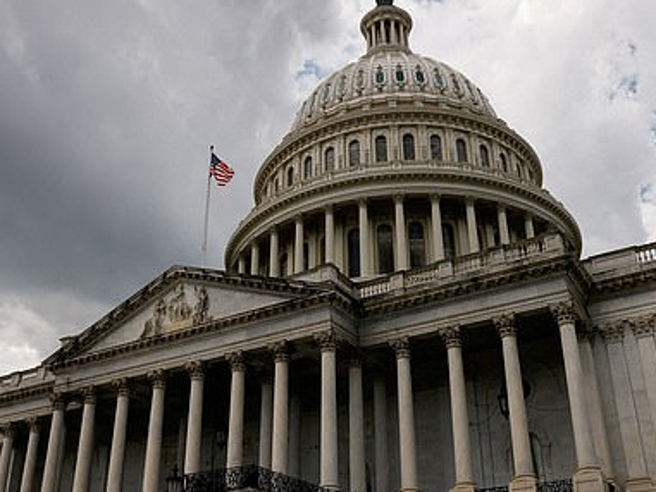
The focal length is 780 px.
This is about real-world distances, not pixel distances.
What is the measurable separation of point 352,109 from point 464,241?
606 inches

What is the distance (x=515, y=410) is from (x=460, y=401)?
7.81 ft

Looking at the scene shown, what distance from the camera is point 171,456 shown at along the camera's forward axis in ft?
144

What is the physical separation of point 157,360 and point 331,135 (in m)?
27.7

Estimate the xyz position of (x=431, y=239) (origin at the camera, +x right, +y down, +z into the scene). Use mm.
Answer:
(7123, -407, 53803)

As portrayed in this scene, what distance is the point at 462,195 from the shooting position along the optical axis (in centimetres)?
5392

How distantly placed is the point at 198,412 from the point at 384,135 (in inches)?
1187

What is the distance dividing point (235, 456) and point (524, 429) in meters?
12.4

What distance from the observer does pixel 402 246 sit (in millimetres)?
51832

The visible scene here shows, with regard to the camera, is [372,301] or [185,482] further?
[372,301]

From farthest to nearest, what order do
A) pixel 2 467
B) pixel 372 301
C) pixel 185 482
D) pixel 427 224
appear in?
pixel 427 224 → pixel 2 467 → pixel 372 301 → pixel 185 482

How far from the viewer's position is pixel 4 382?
49.7 metres

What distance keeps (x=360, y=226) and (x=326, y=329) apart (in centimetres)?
2003

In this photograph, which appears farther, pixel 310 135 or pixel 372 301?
pixel 310 135

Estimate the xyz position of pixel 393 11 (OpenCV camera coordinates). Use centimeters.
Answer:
(639, -2301, 7705)

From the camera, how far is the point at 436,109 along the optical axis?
6018 cm

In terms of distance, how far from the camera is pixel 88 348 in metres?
42.1

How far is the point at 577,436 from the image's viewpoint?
29601 millimetres

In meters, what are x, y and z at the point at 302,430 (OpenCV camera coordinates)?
(-1.36, 9.73, 40.48)

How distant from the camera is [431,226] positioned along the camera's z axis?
54.5 meters

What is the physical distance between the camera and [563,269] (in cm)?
3226

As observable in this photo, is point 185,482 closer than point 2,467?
Yes

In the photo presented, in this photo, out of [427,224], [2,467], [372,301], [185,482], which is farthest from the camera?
[427,224]
